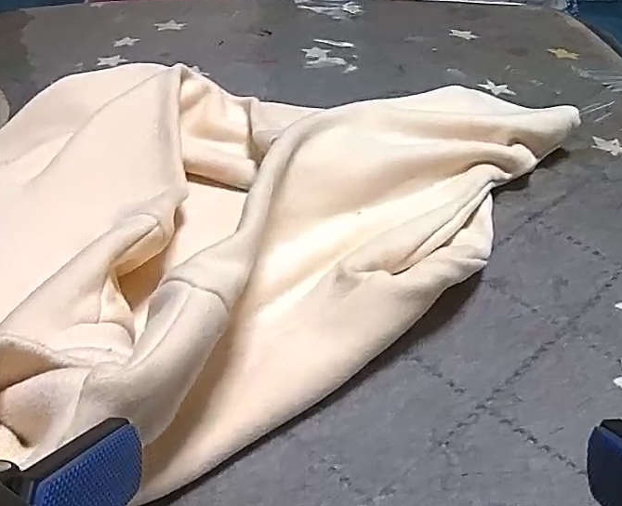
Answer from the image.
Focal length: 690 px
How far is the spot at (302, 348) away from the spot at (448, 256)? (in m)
0.069 metres
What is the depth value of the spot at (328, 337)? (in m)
0.220 metres
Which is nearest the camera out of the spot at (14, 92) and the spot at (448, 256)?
the spot at (448, 256)
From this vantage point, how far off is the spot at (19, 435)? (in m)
0.178 metres
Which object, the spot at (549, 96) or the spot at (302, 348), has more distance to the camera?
the spot at (549, 96)
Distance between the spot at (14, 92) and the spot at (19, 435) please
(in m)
0.348 metres
